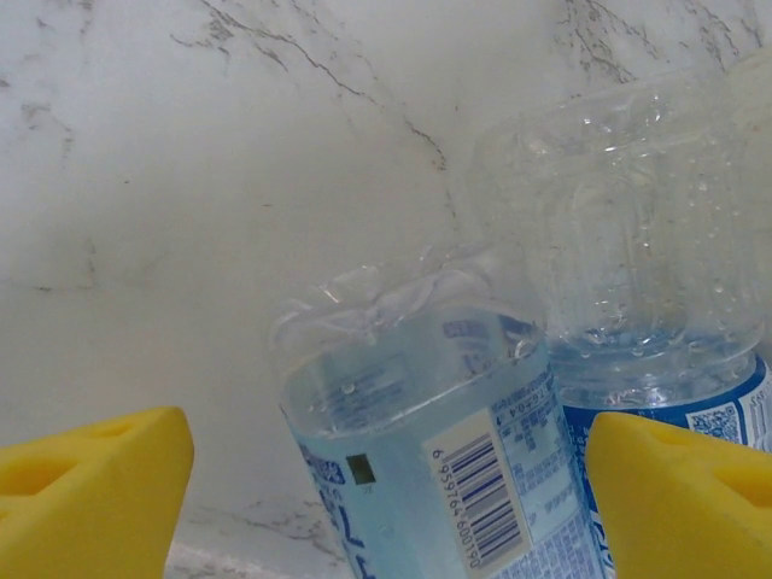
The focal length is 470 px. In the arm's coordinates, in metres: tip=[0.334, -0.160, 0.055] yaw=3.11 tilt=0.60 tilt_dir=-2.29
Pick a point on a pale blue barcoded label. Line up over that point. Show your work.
Pale blue barcoded label: at (423, 465)
Spot straight below the gripper: (389, 434)
Offset right in the image: about 0.001 m
Offset up in the image: about -0.002 m
Image right, in the arm's axes = (cos(yaw), sin(yaw)) = (cos(3.11), sin(3.11)) = (-1.000, 0.032)
Image up, in the arm's axes = (-sin(yaw), cos(yaw)) = (-0.032, -1.000)
Move = offset right * image right + offset up * image up = 0.001 * (-1.000, 0.032) + (-0.002) * (-0.032, -1.000) = (-0.001, 0.002) m
New position = tip + move = (0.334, -0.160) + (-0.001, 0.002) = (0.333, -0.158) m
Length of the move = sqrt((-0.001)^2 + 0.002^2) = 0.002 m
Lined up before the move (within 0.02 m)? 0.002 < 0.02, so yes
